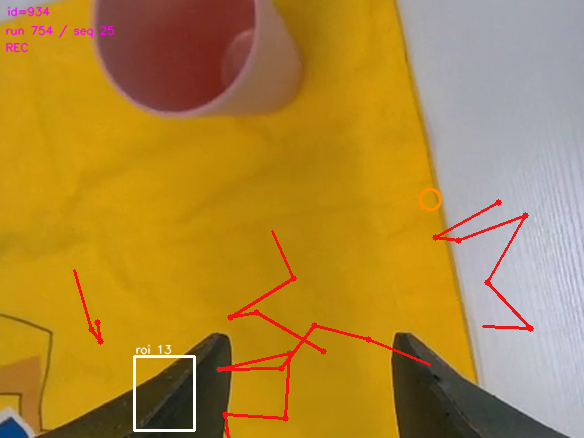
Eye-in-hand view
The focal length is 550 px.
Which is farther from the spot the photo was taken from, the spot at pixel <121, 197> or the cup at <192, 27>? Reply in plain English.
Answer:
The spot at pixel <121, 197>.
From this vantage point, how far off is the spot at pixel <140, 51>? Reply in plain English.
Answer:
0.300 m or so.
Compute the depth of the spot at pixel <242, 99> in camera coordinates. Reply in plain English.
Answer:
Estimated at 0.289 m.
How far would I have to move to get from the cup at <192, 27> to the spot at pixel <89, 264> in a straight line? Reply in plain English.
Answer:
Roughly 0.203 m in a straight line.
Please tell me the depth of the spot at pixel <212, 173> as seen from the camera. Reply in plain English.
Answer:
0.400 m.
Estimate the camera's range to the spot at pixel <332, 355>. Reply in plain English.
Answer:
Its depth is about 0.386 m.
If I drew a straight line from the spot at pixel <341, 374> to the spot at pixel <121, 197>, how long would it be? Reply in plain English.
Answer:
Estimated: 0.212 m.
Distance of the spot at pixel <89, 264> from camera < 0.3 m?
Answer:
no
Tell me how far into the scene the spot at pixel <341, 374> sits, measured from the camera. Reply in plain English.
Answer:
About 0.385 m.
